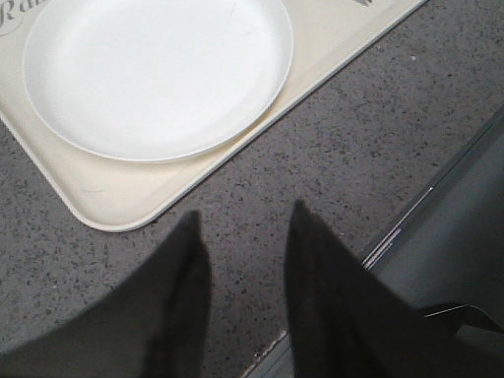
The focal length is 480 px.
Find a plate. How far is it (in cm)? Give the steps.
Pixel: (155, 60)
Edge pixels: (24, 56), (291, 56)
Size in pixels = 291 - 24 = 267 px
True size ≈ 18.3 cm
Distance from the camera = focal length * true size / size in pixels = 480 * 18.3 / 267 = 32.9 cm
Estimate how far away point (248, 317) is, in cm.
26.1
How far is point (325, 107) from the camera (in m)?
0.327
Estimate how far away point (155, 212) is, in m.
0.284
